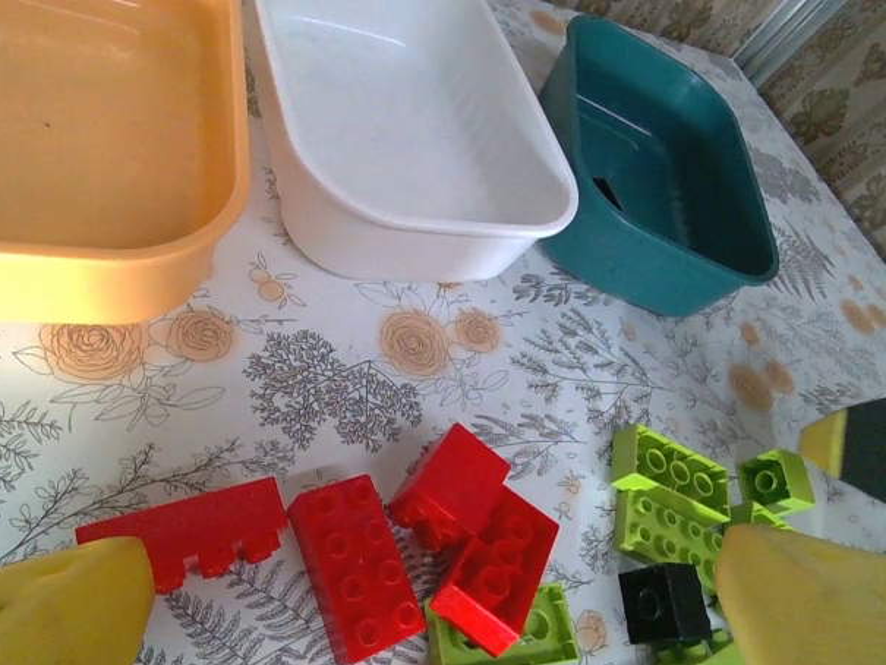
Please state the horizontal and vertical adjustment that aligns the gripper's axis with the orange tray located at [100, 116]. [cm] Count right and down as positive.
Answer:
(-16.6, -5.5)
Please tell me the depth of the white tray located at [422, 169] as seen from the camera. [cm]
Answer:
37.0
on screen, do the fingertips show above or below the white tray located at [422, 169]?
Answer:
below
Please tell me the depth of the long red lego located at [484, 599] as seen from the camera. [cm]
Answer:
21.0
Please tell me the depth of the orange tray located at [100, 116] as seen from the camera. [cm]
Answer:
28.6
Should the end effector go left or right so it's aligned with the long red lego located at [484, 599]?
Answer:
right
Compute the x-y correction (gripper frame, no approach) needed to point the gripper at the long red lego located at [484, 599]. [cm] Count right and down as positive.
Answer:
(2.1, 10.2)
